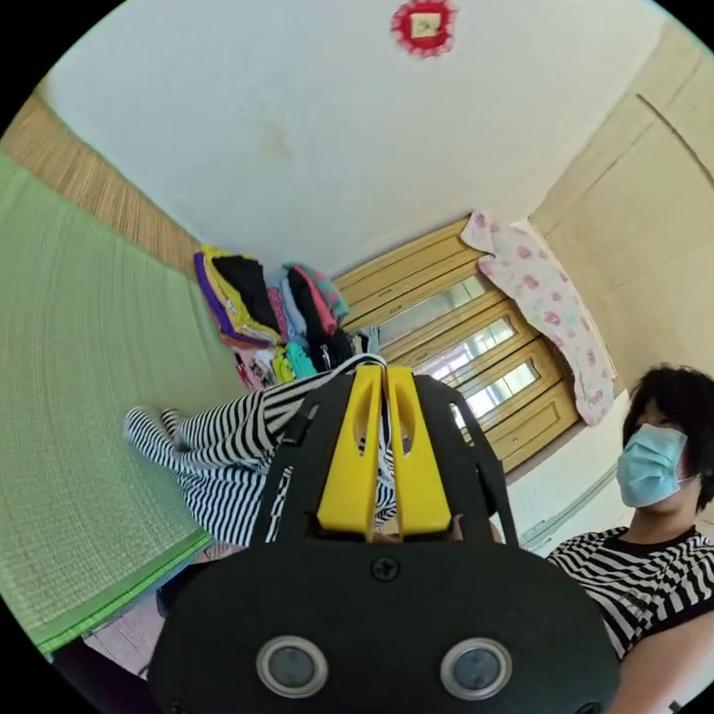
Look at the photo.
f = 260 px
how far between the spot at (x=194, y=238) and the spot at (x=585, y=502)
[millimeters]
Approximately 4119 mm

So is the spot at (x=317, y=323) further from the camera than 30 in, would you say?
Yes

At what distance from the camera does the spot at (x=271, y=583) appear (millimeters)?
Approximately 42 mm

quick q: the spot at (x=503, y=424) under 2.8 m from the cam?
Yes

